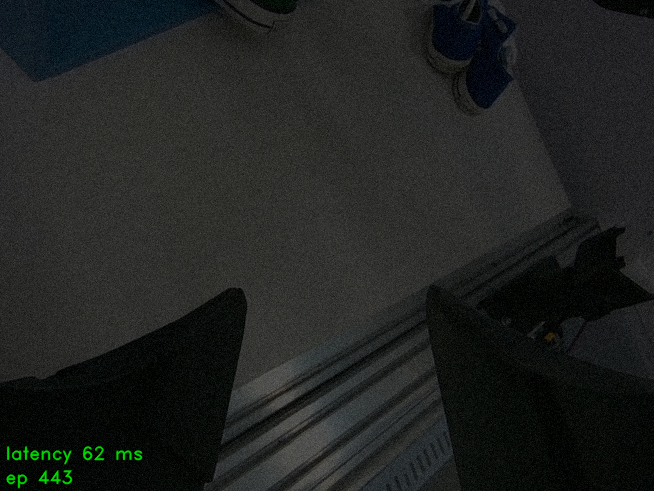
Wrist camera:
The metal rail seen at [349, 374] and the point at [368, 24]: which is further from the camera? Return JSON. {"answer": "point at [368, 24]"}
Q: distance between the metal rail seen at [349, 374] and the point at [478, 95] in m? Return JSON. {"answer_m": 0.441}
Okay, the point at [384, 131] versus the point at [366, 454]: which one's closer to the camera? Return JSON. {"answer": "point at [366, 454]"}
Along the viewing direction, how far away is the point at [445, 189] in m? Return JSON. {"answer_m": 0.526}
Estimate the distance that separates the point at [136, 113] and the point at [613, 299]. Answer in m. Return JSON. {"answer_m": 0.522}
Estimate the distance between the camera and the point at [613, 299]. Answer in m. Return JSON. {"answer_m": 0.445}
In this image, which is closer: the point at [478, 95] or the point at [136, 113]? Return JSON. {"answer": "point at [136, 113]"}
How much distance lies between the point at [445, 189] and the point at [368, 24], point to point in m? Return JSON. {"answer_m": 0.242}
